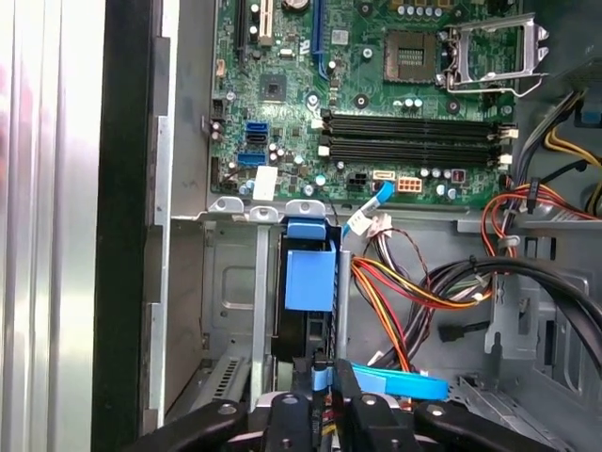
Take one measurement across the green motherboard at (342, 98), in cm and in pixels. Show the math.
Actual span: about 24.1 cm
Edge pixels: (213, 95), (513, 104)
Span in the image = sqrt((513 - 213)^2 + (104 - 95)^2) = 300 px
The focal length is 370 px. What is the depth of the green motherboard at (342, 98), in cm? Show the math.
Depth = focal length * actual span / span in the image = 370 * 24.1 / 300 = 29.7 cm
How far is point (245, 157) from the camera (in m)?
0.296
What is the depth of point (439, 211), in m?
0.310
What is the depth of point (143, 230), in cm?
14.6
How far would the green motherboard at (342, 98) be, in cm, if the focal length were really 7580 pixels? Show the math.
Depth = focal length * actual span / span in the image = 7580 * 24.1 / 300 = 608.9 cm
